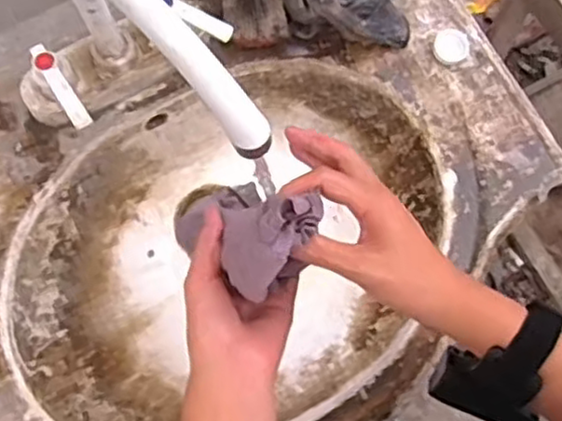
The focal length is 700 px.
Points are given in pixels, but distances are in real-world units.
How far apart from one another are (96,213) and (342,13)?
297mm

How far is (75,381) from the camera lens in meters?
0.619

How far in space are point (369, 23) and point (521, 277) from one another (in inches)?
33.45

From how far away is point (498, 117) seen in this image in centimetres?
62.8

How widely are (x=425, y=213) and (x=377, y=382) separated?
15.6cm

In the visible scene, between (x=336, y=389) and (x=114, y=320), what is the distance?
0.724 ft

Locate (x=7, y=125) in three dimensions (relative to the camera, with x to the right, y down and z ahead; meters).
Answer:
(-0.231, -0.075, 0.609)

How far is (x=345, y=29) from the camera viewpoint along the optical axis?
1.947 ft

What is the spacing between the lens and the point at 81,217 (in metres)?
0.656

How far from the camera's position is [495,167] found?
62.2 centimetres

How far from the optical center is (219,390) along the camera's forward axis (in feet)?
1.430

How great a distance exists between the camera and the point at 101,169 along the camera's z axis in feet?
2.102

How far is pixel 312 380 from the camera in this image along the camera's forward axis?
62.0 centimetres

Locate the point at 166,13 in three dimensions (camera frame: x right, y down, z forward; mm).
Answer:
(-59, -103, 362)

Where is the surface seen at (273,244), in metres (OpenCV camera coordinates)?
(-0.003, 0.019, 0.408)

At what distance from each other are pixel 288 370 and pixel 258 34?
30.1 centimetres

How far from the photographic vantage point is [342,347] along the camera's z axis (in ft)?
2.071
